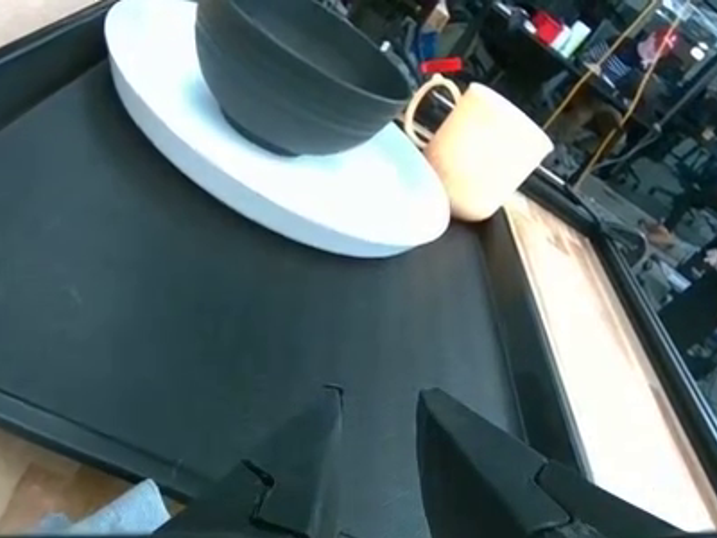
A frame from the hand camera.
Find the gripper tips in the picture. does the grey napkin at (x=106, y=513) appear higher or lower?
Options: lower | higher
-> lower
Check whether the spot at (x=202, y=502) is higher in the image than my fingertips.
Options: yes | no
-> no
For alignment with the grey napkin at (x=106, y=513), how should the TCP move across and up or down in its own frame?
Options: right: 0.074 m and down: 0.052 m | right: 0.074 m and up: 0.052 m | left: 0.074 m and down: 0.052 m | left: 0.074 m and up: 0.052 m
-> left: 0.074 m and down: 0.052 m
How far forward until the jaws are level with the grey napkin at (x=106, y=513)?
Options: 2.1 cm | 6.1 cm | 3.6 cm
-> 3.6 cm
